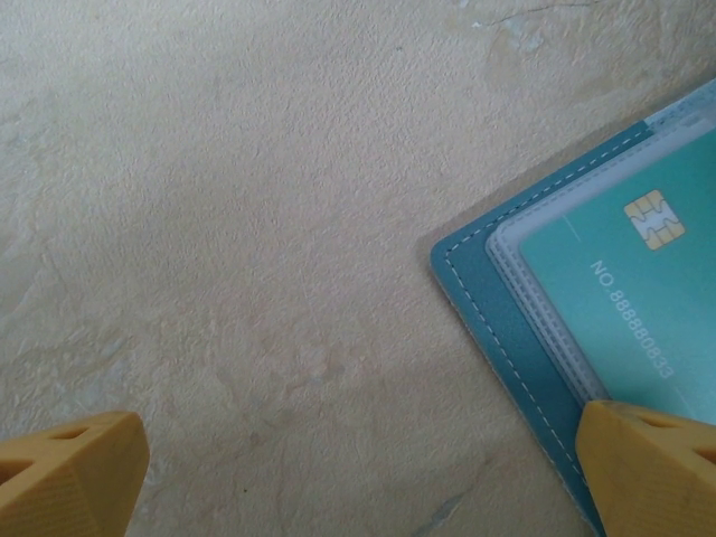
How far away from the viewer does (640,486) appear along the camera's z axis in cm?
7.3

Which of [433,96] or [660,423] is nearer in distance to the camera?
[660,423]

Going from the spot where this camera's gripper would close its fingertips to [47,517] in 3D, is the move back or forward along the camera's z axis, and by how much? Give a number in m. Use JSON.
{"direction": "back", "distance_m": 0.026}

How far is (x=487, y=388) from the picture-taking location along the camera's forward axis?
10.1 centimetres

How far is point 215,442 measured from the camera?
4.14 inches

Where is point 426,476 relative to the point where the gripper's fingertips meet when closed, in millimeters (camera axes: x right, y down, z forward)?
(16, 14, 6)

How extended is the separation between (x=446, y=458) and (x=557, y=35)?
0.11 metres

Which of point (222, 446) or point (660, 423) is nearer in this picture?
point (660, 423)

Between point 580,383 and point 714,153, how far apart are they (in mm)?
57

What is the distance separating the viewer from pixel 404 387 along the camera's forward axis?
0.10 m

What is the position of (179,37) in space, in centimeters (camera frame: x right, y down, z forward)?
(-4.8, -6.3, 12.0)

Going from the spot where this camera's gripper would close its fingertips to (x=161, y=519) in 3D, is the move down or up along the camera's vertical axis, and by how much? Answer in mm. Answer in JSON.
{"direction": "down", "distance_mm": 27}

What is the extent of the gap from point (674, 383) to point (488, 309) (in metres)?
0.04

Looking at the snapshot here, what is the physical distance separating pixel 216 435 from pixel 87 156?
0.270 feet

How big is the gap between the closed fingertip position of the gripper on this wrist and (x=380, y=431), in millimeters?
11

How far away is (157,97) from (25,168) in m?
0.04

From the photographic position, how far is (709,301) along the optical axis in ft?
0.29

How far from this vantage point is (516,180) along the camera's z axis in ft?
0.35

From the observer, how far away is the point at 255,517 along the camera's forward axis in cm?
10.2

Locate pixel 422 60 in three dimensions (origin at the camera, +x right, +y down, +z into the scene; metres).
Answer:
(0.018, -0.053, 0.112)

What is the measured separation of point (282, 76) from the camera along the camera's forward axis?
0.379 feet

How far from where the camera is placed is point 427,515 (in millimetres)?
99

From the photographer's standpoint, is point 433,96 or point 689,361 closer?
point 689,361

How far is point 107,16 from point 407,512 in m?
0.15

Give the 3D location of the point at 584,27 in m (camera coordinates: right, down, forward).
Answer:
(0.058, -0.060, 0.109)
